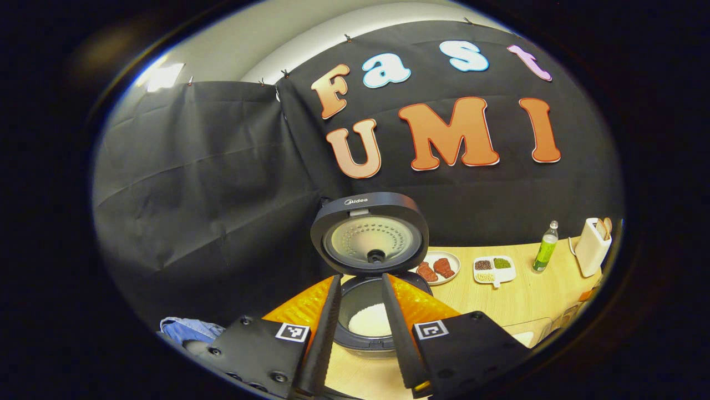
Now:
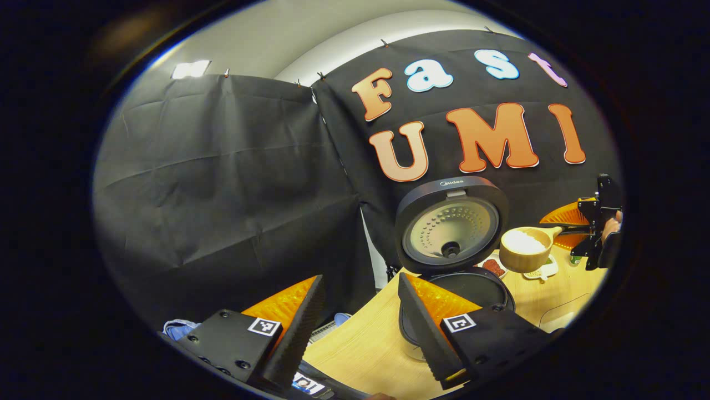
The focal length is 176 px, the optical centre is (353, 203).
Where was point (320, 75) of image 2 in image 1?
[284, 73]
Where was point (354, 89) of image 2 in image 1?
[313, 86]
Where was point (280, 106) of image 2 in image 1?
[241, 108]
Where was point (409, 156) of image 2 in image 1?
[363, 154]
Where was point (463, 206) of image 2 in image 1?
[373, 222]
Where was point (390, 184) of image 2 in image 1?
[348, 180]
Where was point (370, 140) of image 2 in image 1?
[327, 137]
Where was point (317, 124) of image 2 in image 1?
[278, 123]
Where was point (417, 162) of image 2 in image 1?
[371, 159]
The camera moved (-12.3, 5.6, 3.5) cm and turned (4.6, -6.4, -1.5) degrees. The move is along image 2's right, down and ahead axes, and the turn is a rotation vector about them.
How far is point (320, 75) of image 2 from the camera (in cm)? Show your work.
Match in image 1: (284, 73)
Lens distortion: too large to triangulate
Depth: about 97.2 cm
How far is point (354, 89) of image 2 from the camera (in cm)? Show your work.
Match in image 1: (313, 86)
Lens distortion: too large to triangulate
Depth: about 86.0 cm
